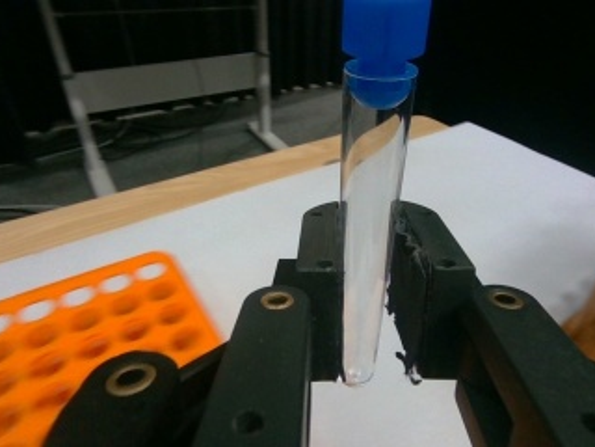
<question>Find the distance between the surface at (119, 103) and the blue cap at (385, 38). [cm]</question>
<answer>176.7 centimeters</answer>
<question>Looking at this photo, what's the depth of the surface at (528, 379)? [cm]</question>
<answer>5.2 centimeters</answer>
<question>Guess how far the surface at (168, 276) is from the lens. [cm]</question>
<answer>28.0 centimeters</answer>
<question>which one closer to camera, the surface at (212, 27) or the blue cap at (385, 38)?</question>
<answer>the blue cap at (385, 38)</answer>
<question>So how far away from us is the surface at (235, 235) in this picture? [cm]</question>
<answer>39.3 centimeters</answer>
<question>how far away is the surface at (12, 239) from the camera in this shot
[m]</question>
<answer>0.412 meters</answer>
